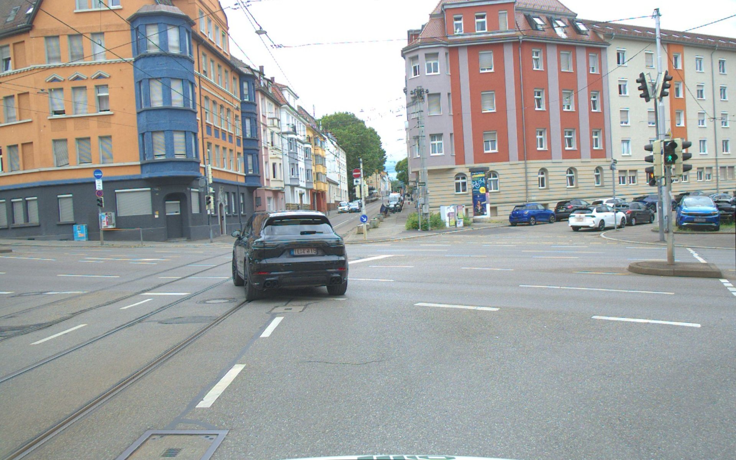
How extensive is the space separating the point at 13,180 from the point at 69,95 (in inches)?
292

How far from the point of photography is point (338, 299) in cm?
1166

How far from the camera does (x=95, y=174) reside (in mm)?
37803

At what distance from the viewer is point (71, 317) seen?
11.3 metres

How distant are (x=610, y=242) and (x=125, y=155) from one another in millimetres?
31461

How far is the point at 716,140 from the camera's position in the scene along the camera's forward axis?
65.3 metres

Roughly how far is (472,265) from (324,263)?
752 cm

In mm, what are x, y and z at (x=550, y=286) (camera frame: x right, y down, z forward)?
(3704, 1197, 13005)

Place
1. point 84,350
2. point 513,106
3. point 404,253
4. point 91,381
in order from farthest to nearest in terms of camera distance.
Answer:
point 513,106
point 404,253
point 84,350
point 91,381

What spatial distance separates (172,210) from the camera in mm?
42907

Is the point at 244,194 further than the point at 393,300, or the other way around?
the point at 244,194

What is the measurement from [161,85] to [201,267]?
79.6ft

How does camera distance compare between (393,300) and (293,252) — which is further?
(393,300)

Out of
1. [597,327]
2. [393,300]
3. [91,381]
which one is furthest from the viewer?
[393,300]

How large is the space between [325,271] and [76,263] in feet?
54.1

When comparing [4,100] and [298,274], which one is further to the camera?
[4,100]

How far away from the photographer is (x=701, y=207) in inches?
1175

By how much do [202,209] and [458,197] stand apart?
21.7m

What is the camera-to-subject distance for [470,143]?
5365 centimetres

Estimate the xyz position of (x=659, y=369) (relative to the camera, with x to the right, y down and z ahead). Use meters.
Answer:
(3.03, 1.46, 6.59)

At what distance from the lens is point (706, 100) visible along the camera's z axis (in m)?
64.6

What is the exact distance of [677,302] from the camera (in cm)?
1077

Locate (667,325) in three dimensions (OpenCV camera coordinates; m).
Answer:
(4.19, 1.35, 8.85)
